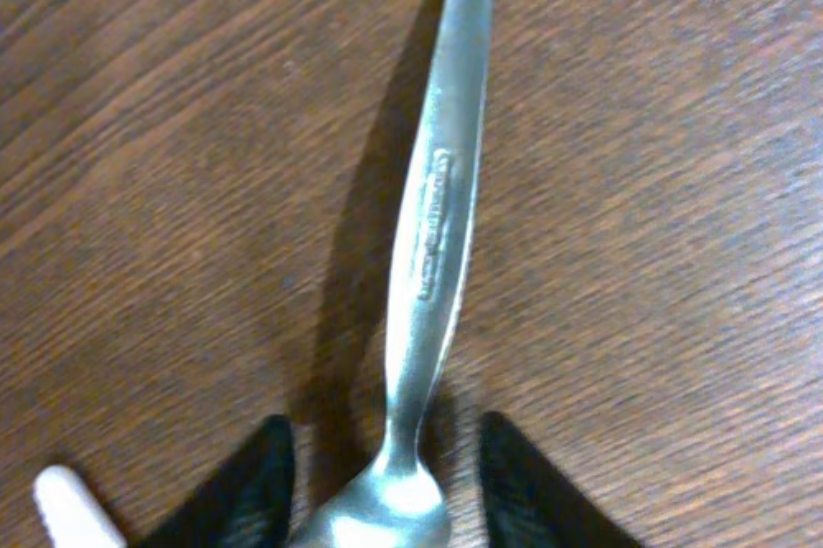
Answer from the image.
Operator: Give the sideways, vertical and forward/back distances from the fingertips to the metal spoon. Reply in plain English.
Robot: Measured from the fingertips in the gripper frame, the metal spoon lies 0.0 centimeters right, 1.0 centimeters down and 0.7 centimeters back.
